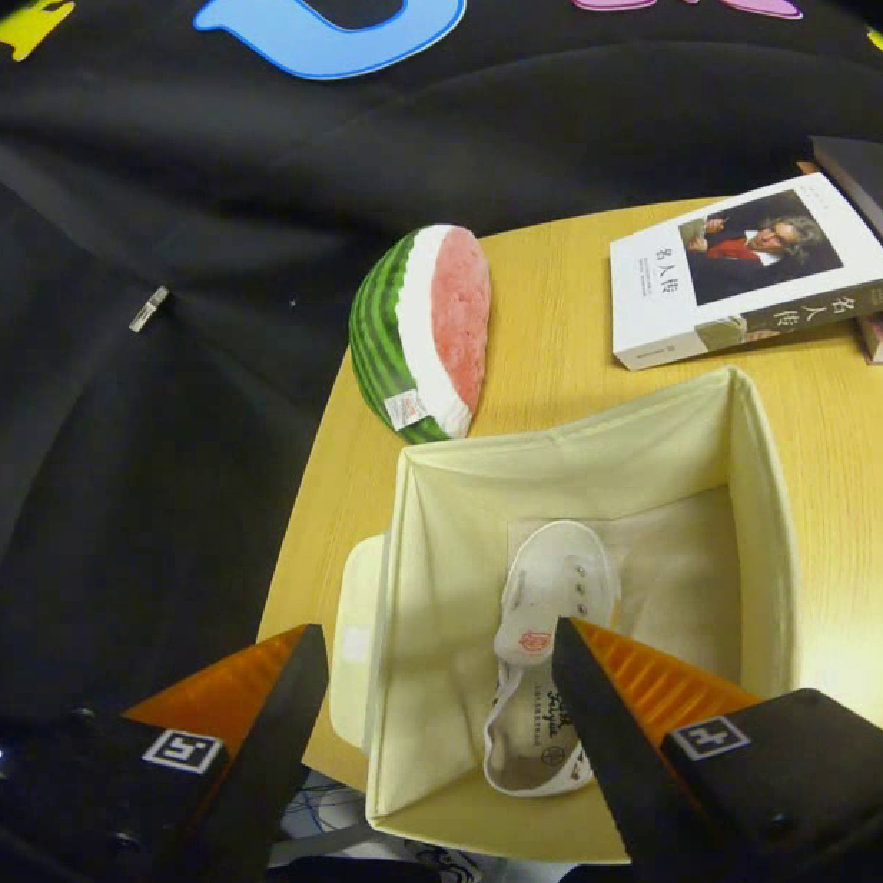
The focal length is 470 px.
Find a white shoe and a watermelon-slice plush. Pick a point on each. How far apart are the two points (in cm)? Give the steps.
White shoe: pixel (576, 574), depth ≈ 30.6 cm
Watermelon-slice plush: pixel (422, 295), depth ≈ 44.1 cm
Offset in the image plane ≈ 29.5 cm
Depth offset = 44.1 - 30.6 = 13.5 cm
Total distance = √(offset in the image plane² + depth offset²) = √(29.5² + 13.5²) = 32.4 cm
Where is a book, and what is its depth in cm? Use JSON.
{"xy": [766, 266], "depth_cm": 28.8}
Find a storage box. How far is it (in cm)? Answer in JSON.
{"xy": [659, 470], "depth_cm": 27.4}
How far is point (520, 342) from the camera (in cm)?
50.6
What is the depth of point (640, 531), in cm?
33.7
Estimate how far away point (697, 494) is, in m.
0.31
